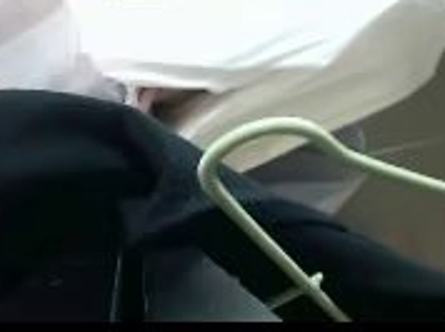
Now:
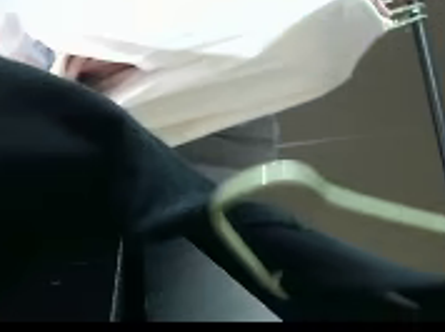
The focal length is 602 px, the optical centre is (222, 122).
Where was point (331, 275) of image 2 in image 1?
on the gripper
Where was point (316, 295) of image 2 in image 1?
on the gripper
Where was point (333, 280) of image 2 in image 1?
on the gripper
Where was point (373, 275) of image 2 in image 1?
on the gripper
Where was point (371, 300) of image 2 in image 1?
on the gripper
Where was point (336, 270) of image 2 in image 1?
on the gripper
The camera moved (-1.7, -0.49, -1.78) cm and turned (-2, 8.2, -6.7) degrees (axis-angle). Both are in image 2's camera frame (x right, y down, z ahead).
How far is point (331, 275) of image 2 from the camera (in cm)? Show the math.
Match in image 1: it moves with the camera, so can't triangulate
Depth ≈ 11.8 cm
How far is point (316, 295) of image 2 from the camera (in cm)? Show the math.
Match in image 1: it moves with the camera, so can't triangulate
Depth ≈ 11.6 cm
